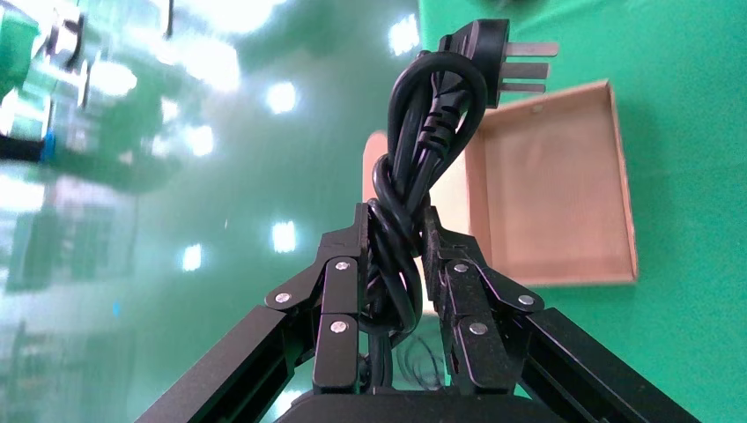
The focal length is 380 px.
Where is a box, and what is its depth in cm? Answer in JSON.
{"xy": [530, 193], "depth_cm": 50.6}
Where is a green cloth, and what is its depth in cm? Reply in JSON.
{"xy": [665, 46], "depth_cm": 45.8}
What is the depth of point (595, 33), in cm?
50.3
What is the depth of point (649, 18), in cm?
47.1
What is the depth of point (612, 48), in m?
0.489
